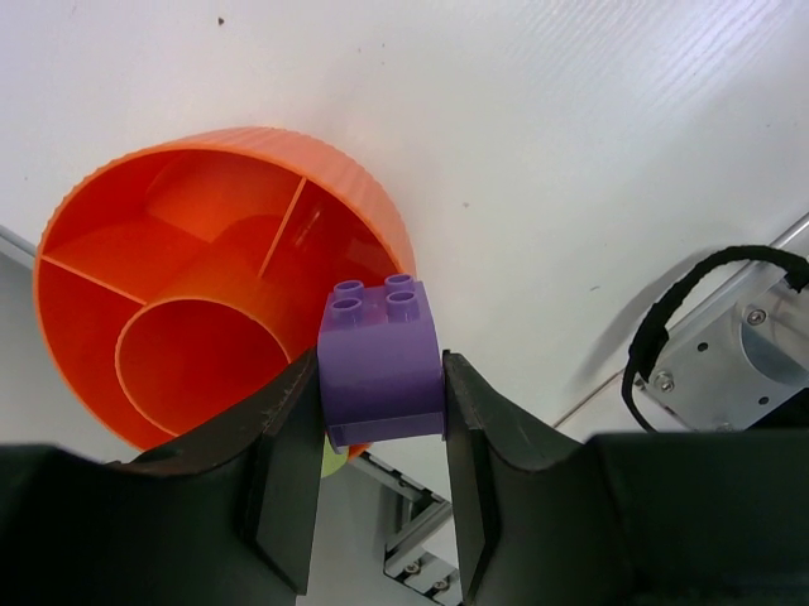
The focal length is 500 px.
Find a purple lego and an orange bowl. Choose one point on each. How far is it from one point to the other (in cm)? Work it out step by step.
Purple lego: at (377, 341), depth ≈ 13.5 cm
Orange bowl: at (215, 284), depth ≈ 16.7 cm
Offset in the image plane ≈ 5.9 cm
Depth offset = 16.7 − 13.5 = 3.2 cm
Total distance = √(offset in the image plane² + depth offset²) = √(5.9² + 3.2²) = 6.7 cm
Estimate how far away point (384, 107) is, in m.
0.241
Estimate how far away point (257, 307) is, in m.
0.166
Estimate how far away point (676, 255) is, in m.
0.270
